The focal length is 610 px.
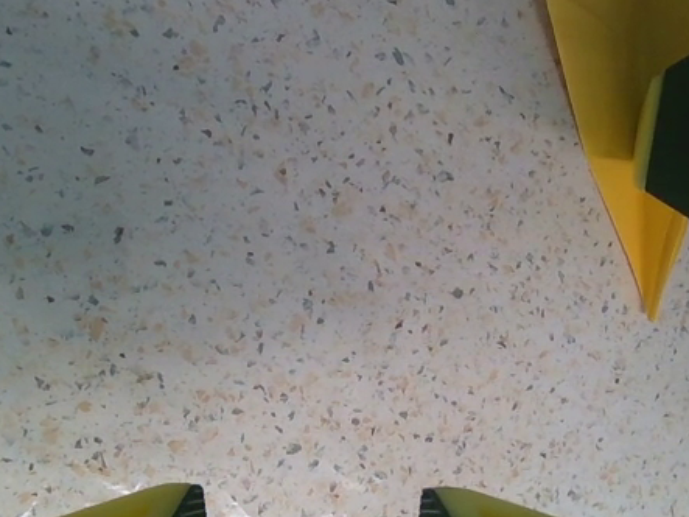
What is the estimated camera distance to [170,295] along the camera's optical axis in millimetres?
157

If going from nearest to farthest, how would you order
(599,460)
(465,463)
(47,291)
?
(47,291)
(465,463)
(599,460)

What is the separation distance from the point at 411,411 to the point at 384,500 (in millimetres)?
28

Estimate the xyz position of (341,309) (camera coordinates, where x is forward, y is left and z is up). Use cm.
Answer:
(17.8, 0.1, -1.5)

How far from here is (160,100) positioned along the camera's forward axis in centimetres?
15.7

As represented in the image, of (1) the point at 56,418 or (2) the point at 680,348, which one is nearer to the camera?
(1) the point at 56,418

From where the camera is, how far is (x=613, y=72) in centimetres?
21.6

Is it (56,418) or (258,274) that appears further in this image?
(258,274)

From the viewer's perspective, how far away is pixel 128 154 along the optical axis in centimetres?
15.3

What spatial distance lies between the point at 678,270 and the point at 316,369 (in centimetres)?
15.1

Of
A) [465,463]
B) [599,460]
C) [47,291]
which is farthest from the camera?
[599,460]

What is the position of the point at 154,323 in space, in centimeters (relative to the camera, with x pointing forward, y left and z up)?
(15.6, 5.0, -1.7)

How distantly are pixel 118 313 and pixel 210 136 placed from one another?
0.053 m

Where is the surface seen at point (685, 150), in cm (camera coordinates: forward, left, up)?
(18.0, -9.7, 3.1)

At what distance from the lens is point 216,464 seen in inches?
6.40

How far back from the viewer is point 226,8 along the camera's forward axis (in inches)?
6.46

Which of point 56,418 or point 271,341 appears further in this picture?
point 271,341

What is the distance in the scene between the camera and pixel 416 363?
0.189 metres

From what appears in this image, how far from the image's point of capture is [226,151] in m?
0.164

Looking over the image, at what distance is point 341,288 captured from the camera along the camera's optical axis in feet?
0.584

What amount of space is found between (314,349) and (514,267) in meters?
0.075

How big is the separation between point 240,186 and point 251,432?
68 millimetres

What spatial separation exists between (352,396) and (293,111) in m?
0.084
